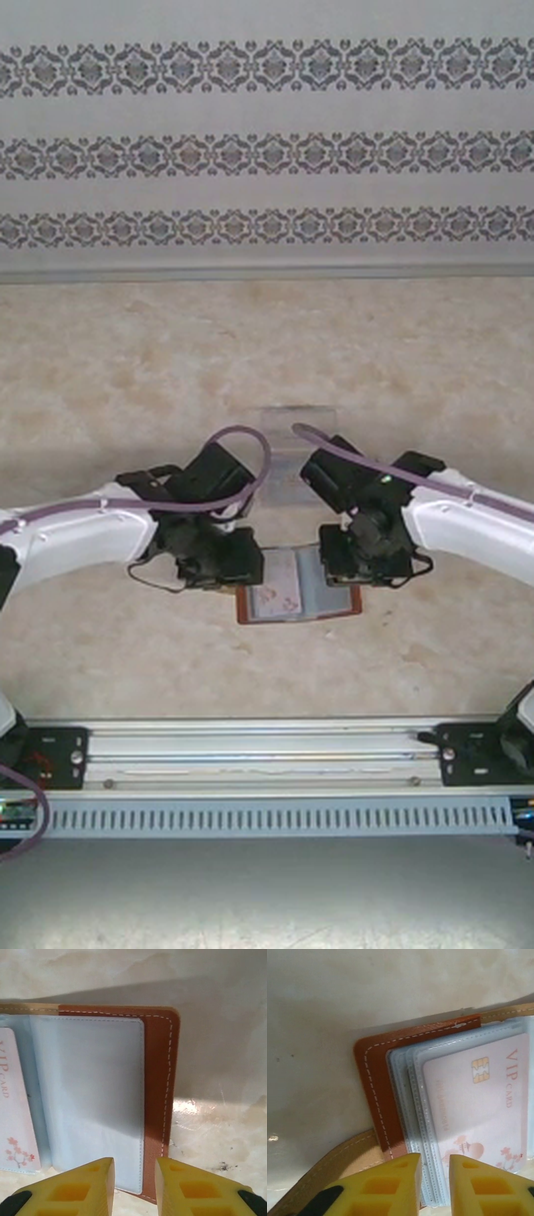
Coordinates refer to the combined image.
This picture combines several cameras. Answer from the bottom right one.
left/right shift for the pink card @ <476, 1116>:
right by 0.020 m
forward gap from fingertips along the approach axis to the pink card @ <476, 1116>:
0.021 m
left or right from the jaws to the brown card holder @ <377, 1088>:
left
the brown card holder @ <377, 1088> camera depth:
0.091 m
